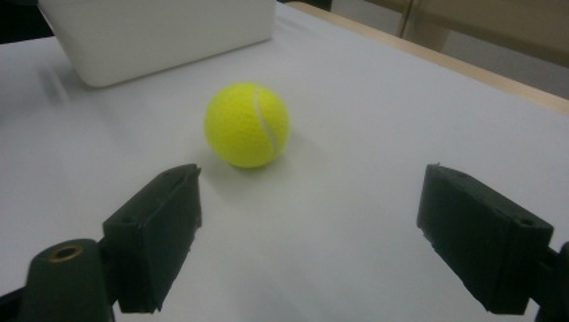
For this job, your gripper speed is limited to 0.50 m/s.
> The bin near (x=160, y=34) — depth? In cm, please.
32.9
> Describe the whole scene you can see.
A bright yellow tennis ball rests on a whitish table, between and beyond two dark gripper fingers. Behind it to the left is part of an off-white container, and tan and grey shapes are visible past the table's edge.
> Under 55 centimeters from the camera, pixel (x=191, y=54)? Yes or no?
Yes.
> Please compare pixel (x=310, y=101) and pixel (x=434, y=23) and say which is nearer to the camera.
pixel (x=310, y=101)
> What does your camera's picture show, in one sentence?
It shows a yellow tennis ball on a whitish table in front of two dark gripper fingers, with an off-white container behind it.
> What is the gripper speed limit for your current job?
The gripper speed limit is 0.50 m/s.
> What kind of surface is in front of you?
It is a smooth, whitish tabletop with a light wood-coloured edge.
